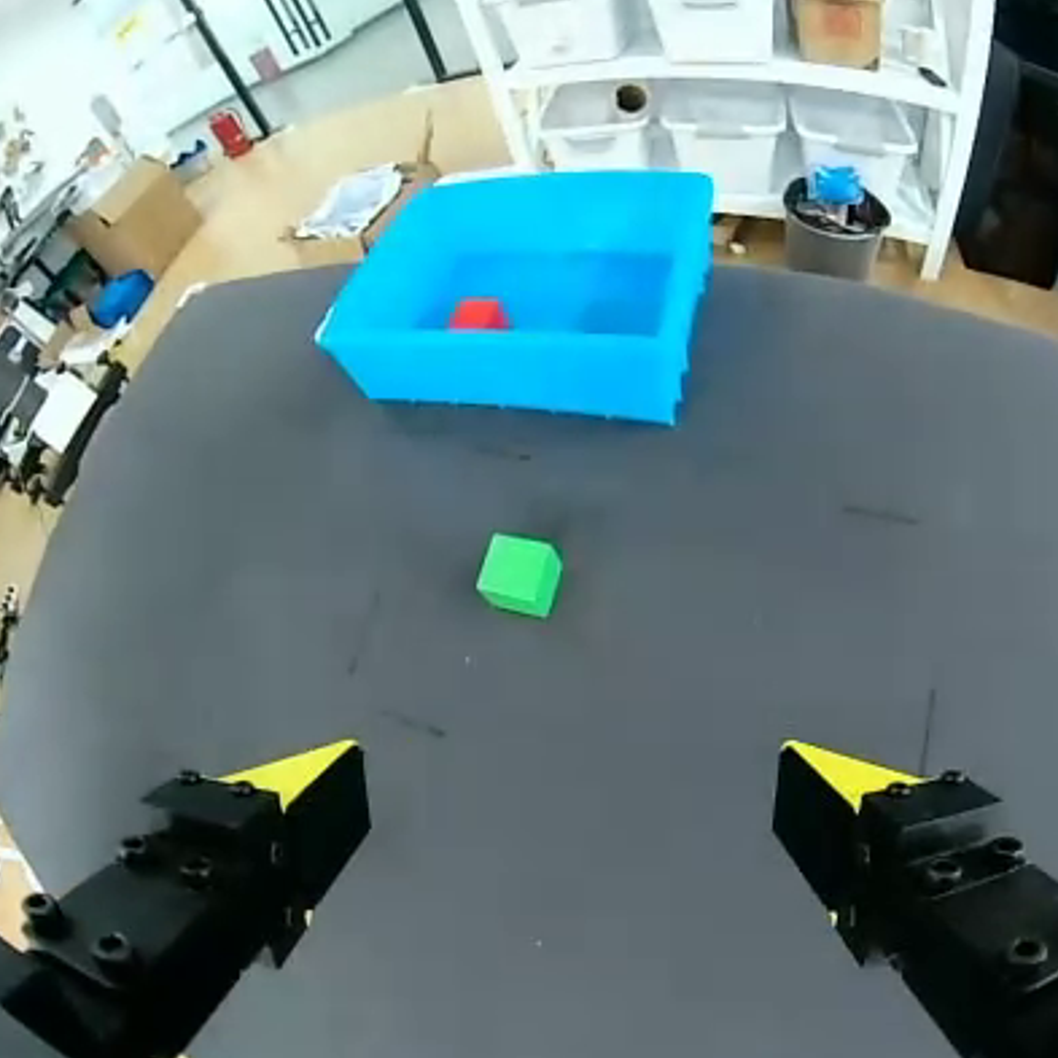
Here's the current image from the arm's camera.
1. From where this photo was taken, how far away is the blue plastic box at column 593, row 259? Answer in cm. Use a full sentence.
Along the camera's viewing axis, the blue plastic box at column 593, row 259 is 38.0 cm out.
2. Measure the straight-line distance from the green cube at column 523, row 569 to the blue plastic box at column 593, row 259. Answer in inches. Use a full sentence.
A string stretched from the green cube at column 523, row 569 to the blue plastic box at column 593, row 259 would measure 9.9 in.
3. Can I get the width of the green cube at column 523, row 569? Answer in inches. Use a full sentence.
Width-wise, the green cube at column 523, row 569 comes in at 1.4 in.
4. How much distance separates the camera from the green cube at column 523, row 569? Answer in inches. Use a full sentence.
Looking through the camera, the green cube at column 523, row 569 is about 10.5 in away.
